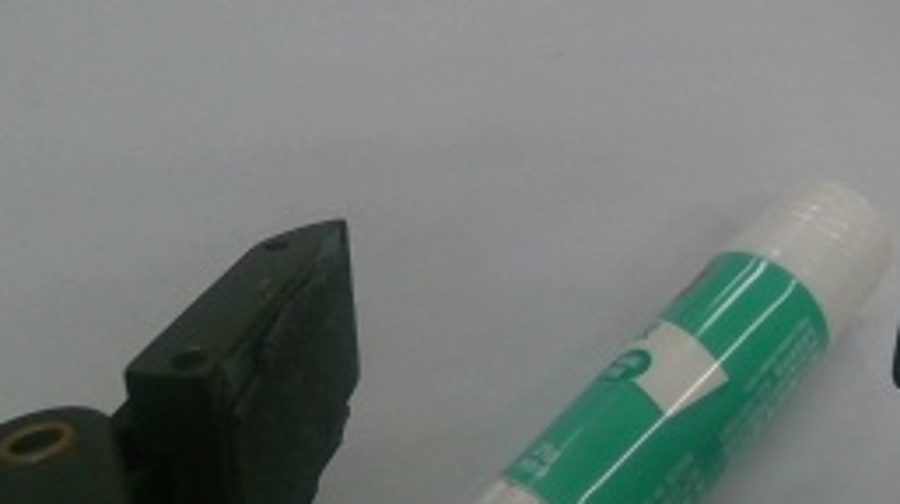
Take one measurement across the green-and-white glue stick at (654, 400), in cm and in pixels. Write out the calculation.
Actual size ≈ 2.3 cm
Opposite edges: (613, 361), (724, 467)
Size in pixels = √((724 − 613)² + (467 − 361)²) = 153 px
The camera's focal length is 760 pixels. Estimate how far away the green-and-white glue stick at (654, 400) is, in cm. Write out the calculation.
Depth = focal length × actual size / size in pixels = 760 × 2.3 / 153 = 11.4 cm
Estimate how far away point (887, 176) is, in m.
0.179
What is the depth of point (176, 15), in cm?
18.2
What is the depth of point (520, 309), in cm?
14.8
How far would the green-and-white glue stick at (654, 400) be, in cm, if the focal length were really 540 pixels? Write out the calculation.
Depth = focal length × actual size / size in pixels = 540 × 2.3 / 153 = 8.1 cm
